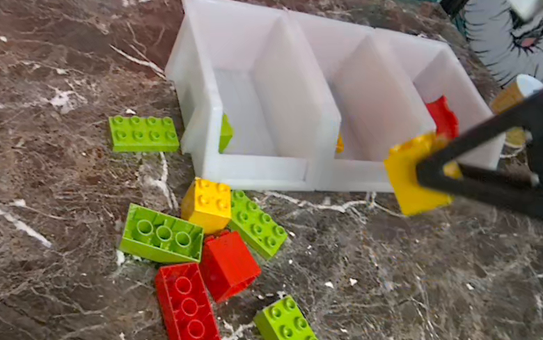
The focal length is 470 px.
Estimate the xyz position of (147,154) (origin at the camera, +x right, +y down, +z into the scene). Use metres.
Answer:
(-0.118, -0.014, 0.425)

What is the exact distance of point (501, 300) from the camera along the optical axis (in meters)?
0.541

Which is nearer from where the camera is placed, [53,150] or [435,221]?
[53,150]

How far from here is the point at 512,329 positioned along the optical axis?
0.523m

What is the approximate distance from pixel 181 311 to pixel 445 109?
15.98 inches

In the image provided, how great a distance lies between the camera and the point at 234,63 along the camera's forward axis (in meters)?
0.538

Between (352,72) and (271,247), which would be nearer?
(271,247)

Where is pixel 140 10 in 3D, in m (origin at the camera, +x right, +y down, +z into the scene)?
(-0.154, -0.171, 0.534)

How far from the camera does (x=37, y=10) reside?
18.07 inches

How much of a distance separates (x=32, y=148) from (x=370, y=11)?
590 mm

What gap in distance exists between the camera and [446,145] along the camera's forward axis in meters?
0.300

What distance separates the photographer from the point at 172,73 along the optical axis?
48.3cm

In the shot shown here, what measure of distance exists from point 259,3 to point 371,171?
11.71 inches

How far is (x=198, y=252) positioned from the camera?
1.207 ft

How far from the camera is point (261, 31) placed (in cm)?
51.3

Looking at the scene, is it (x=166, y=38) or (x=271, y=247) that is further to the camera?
(x=166, y=38)

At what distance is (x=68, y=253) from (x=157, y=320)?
8.3cm
